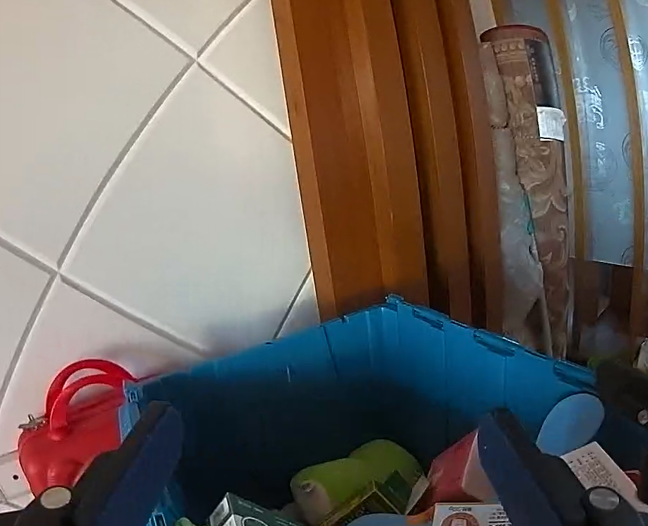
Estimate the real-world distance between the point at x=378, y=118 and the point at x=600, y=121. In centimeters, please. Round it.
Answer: 84
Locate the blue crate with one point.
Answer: x=398, y=371
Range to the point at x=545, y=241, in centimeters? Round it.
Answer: 104
